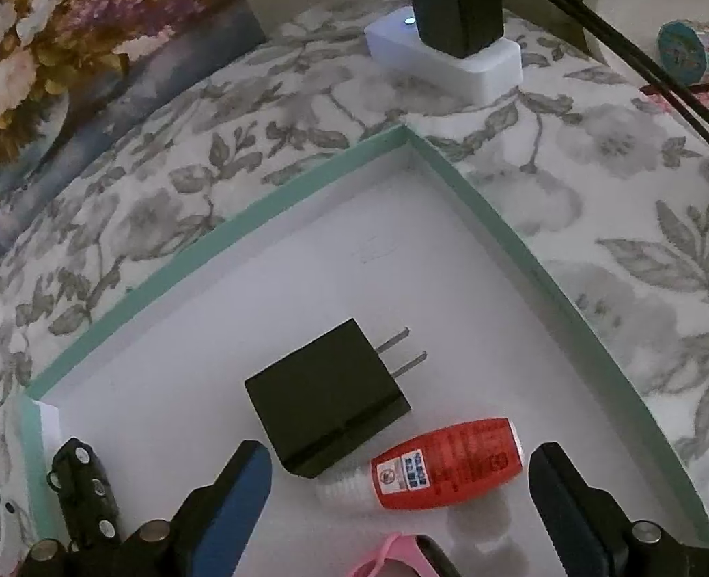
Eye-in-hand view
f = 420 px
1. Figure out the depth difference between the spot at <557, 159> and the closer spot at <610, 459>
In m, please.
0.076 metres
2. Estimate depth: the spot at <213, 415>. In m, please.
0.190 metres
3. Is the spot at <589, 208> or the spot at <249, 482> the nearer one?
the spot at <249, 482>
